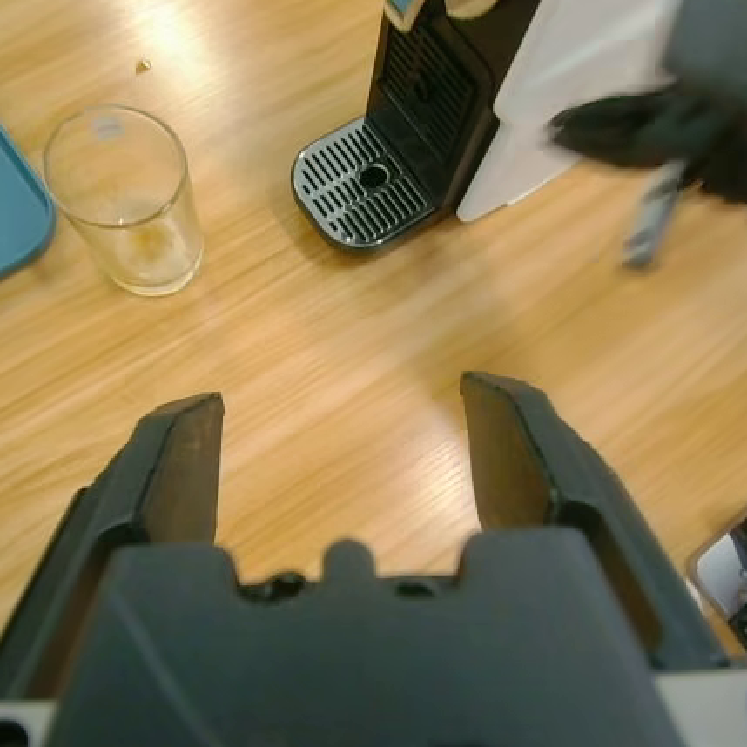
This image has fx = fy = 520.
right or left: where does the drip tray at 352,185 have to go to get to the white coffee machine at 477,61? right
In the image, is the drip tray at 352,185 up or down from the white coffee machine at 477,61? down
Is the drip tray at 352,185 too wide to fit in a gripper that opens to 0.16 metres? nope
